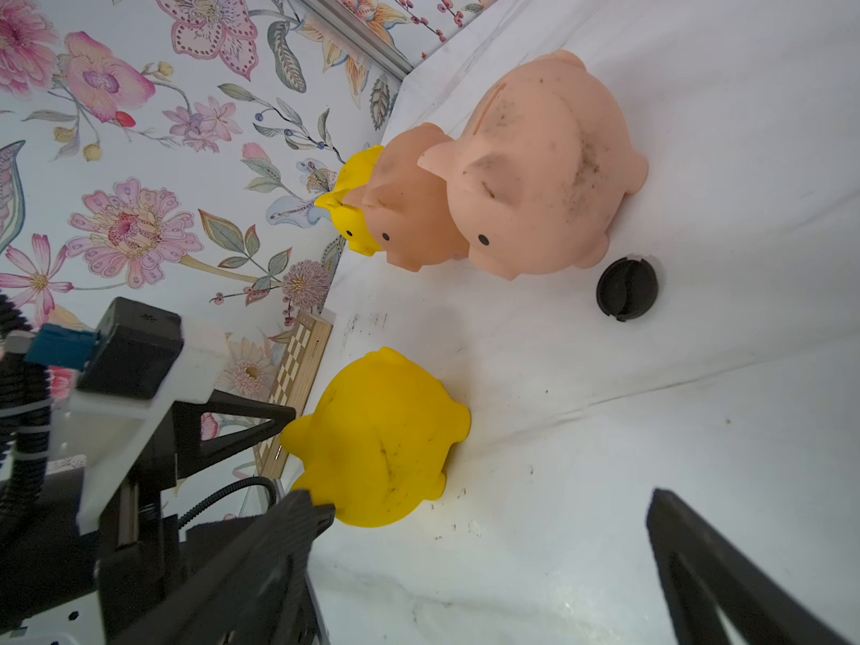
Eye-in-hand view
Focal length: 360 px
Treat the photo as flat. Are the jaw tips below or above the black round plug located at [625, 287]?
below
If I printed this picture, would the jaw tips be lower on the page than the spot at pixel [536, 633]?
no
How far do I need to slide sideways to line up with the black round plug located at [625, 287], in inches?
right: 3.3
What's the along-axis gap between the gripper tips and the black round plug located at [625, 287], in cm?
13.0
